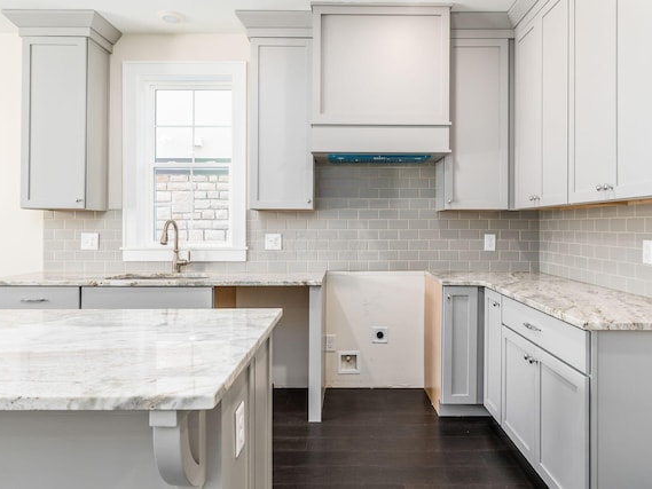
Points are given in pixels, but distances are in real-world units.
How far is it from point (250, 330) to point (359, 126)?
6.49ft

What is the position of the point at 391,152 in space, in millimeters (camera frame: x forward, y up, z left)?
(2999, 614, -437)

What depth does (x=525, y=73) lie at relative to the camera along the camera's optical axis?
2924 mm

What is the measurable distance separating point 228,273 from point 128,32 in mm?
1969

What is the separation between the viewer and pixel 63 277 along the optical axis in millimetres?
3024

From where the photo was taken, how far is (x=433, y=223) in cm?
348

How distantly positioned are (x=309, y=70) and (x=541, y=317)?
2.18 meters

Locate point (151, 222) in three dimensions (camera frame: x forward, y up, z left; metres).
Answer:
(3.50, 0.17, 1.36)

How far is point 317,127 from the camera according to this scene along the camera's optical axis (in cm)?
298

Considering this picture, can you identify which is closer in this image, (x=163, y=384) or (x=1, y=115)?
(x=163, y=384)

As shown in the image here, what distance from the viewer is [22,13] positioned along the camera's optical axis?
3036 mm

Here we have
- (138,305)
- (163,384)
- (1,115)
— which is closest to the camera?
(163,384)

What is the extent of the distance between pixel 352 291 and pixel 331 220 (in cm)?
57

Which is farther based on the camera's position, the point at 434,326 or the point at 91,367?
the point at 434,326

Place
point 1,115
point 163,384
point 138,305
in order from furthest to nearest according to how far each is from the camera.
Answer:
point 1,115 > point 138,305 > point 163,384

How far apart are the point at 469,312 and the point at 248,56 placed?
2.46 m

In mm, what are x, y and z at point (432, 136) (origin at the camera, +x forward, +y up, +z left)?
(3005, 722, -714)

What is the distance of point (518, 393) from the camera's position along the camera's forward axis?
2.29m

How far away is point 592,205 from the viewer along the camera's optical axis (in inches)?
100

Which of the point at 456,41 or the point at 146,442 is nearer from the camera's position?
the point at 146,442

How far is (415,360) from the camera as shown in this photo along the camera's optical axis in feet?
11.3

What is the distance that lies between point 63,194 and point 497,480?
322cm

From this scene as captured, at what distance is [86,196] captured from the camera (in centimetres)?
316
